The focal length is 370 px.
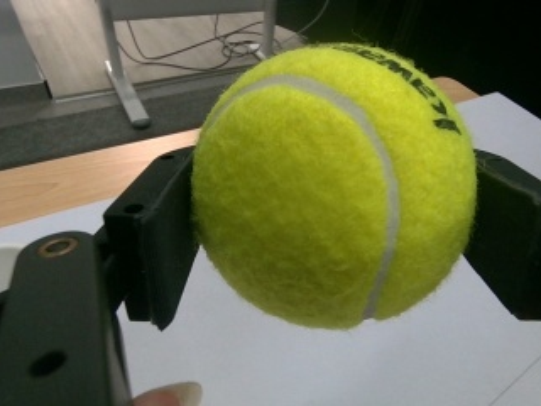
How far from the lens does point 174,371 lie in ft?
0.82

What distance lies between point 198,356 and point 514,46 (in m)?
1.34

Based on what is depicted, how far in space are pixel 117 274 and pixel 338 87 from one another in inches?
2.40

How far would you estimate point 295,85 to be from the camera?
7.6 centimetres

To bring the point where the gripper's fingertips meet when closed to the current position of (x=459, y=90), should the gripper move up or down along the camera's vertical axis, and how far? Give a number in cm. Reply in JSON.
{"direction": "up", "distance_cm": 19.9}

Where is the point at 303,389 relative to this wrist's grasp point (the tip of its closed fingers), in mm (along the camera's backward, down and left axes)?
(-138, 131, -8)

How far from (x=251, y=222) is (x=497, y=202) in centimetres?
6.1

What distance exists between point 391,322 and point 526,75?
3.904 ft

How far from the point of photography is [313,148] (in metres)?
0.07

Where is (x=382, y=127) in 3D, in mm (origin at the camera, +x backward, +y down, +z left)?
(-71, -15, -22)

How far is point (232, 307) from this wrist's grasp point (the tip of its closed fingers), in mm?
201

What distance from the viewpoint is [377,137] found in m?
0.07

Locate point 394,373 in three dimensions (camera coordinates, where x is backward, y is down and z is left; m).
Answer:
(-0.256, 0.123, -0.090)

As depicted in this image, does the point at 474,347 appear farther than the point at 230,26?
No

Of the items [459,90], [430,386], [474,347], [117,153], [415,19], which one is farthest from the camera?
[415,19]

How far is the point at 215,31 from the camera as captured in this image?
7.766 ft

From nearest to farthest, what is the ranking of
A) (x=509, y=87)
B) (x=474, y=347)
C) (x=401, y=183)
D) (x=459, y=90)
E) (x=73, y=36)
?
(x=401, y=183)
(x=474, y=347)
(x=459, y=90)
(x=509, y=87)
(x=73, y=36)

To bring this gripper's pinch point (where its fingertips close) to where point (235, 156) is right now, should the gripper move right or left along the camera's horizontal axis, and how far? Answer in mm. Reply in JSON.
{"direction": "left", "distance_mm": 21}

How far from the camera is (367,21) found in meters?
1.67

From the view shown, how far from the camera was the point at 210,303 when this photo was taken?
28.5 centimetres

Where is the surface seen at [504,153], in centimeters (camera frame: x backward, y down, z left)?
(-47.1, -6.8, -31.8)

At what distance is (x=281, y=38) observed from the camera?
2.33m

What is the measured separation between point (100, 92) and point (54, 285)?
1.89m

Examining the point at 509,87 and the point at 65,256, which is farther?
the point at 509,87

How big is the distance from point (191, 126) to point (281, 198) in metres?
1.63

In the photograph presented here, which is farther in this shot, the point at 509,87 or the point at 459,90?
the point at 509,87

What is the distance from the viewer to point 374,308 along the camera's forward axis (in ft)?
0.27
